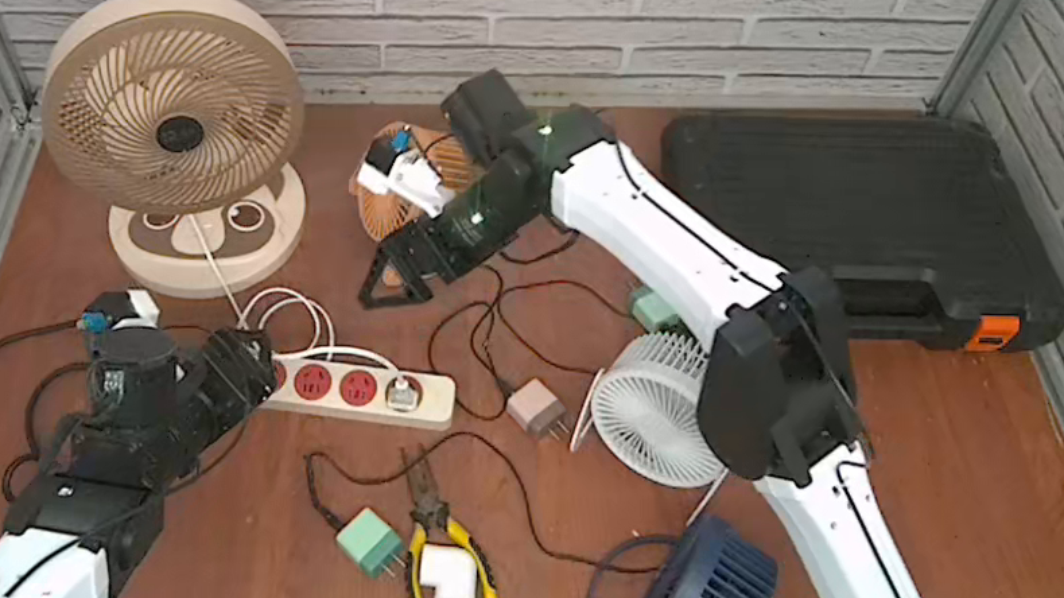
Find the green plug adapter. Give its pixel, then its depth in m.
(367, 539), 0.858 m
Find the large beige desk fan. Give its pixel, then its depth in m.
(179, 111), 0.871 m
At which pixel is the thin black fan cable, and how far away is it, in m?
(337, 523), 0.878 m
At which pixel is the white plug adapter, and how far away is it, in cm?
(450, 570), 84.2 cm
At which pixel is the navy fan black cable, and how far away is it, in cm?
(648, 536), 88.6 cm
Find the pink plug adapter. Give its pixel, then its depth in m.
(535, 407), 0.946 m
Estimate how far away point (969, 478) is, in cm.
92.7
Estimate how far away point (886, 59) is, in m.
1.223
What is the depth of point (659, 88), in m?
1.268
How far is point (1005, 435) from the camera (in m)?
0.955
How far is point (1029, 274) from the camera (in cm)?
97.9
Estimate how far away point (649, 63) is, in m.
1.225
